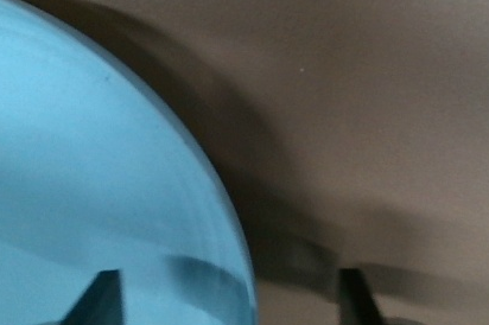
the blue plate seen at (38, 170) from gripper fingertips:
7.9cm
